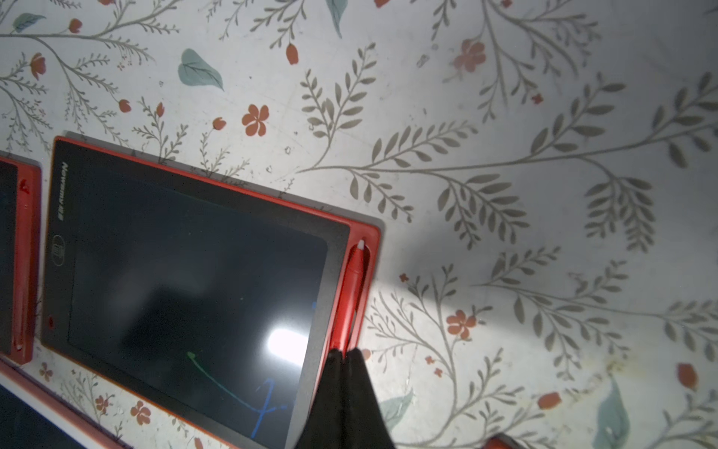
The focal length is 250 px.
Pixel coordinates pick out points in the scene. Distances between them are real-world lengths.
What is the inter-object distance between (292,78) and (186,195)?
3.42 inches

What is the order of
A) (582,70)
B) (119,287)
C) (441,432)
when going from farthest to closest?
(119,287), (441,432), (582,70)

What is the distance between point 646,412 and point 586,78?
5.14 inches

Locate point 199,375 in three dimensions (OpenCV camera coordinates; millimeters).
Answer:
(-90, 88, 153)

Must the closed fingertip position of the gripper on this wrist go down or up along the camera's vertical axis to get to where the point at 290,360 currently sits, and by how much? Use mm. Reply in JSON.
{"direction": "down", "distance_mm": 21}

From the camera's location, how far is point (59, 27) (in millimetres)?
165

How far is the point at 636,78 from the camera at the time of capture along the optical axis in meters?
0.10

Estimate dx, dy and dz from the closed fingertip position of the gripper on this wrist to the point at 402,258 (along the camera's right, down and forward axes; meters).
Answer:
(0.026, -0.033, 0.028)

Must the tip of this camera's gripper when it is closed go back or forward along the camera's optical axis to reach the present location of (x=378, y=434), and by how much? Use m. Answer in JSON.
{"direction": "back", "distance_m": 0.034}

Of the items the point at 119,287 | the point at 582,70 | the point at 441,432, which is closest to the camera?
the point at 582,70

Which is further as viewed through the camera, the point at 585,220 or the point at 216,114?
the point at 216,114

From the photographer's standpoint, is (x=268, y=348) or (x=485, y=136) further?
(x=268, y=348)

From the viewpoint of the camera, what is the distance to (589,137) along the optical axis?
10.3cm

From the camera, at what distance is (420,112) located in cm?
11.7

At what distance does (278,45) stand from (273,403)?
0.596 ft

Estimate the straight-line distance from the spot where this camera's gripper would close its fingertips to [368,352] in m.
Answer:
0.04

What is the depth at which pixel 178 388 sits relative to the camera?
0.16 metres

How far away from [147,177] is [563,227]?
21.9cm

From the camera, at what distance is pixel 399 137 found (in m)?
0.12

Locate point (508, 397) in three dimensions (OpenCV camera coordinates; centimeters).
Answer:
(7.5, 7.6, 11.6)

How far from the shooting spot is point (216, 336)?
0.15 metres

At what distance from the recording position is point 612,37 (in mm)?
99

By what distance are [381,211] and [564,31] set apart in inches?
3.96

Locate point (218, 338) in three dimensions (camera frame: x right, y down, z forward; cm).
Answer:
(-7.6, 6.4, 14.8)

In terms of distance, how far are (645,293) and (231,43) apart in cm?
22.1

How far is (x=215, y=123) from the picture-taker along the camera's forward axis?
14.3cm

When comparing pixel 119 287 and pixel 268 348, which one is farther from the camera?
pixel 119 287
